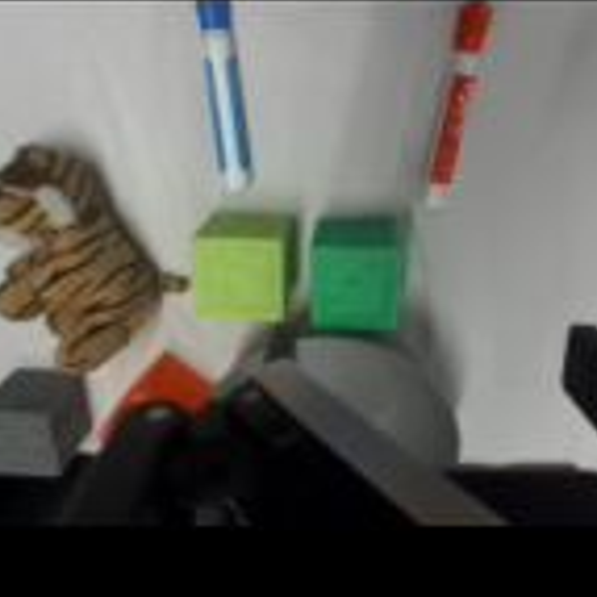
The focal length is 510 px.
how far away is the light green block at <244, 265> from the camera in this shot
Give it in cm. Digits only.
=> 30.4
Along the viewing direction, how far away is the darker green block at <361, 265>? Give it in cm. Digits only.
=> 29.4
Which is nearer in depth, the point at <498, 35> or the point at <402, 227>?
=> point at <498, 35>
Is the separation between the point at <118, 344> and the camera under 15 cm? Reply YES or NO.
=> NO
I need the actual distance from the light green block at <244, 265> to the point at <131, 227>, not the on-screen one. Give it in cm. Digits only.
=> 10.2
